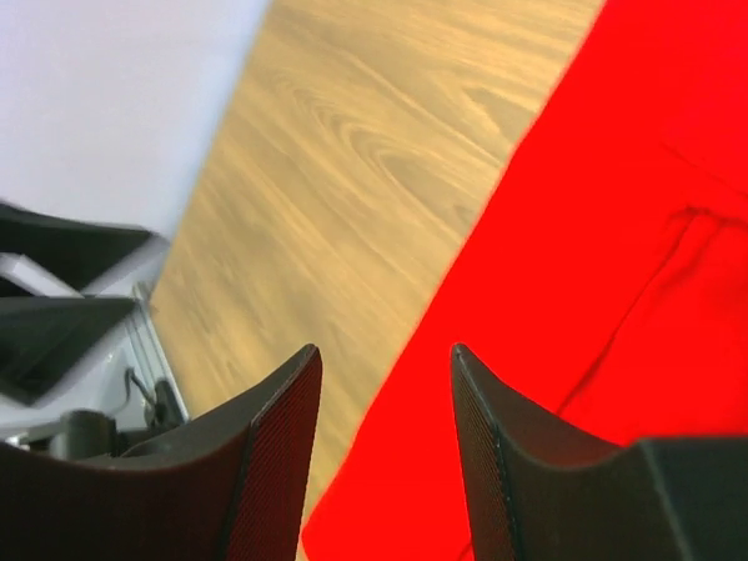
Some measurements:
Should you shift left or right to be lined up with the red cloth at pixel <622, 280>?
right
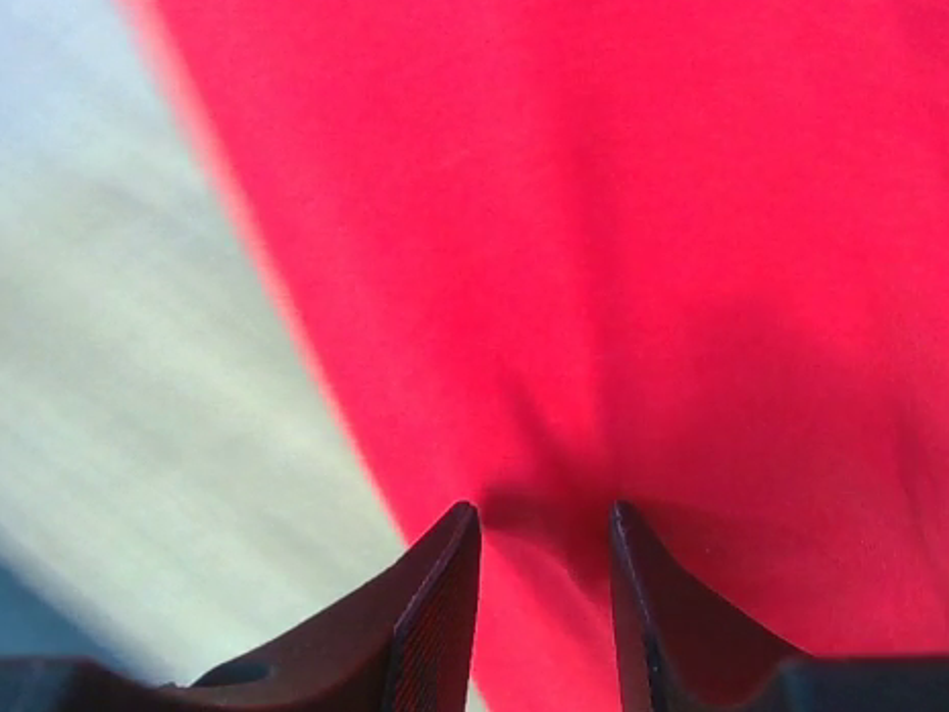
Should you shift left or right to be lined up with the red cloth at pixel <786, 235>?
right
